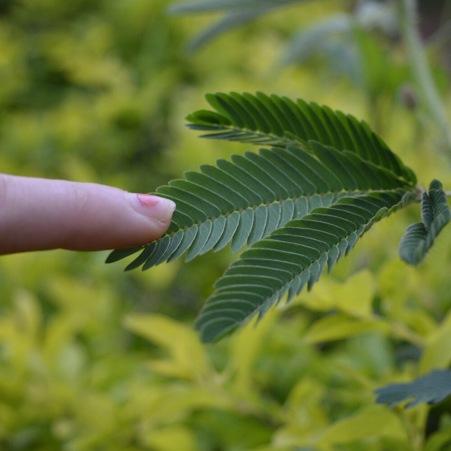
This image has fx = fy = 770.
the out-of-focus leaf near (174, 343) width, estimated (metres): 0.019
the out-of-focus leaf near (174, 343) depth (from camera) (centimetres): 27.2
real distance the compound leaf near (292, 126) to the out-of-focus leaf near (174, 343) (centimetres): 10.7
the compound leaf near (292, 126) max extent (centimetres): 5.9
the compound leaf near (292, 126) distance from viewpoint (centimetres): 19.6
